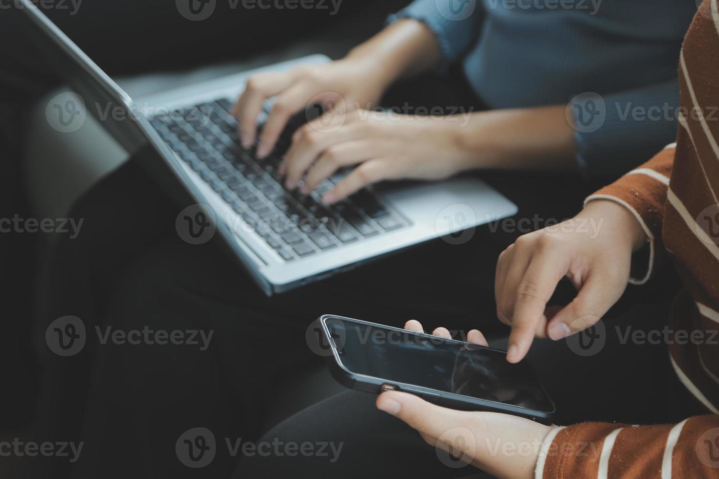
- real length of the smartphone: 14.3 cm.
- the striped sleeve cuff located at (643, 208) distance from lens: 70.0 cm.
- farther one between the laptop keyboard and the smartphone: The laptop keyboard.
- 3D dist the laptop keyboard located at (267, 186) to the smartphone located at (433, 368): 24.6 cm.
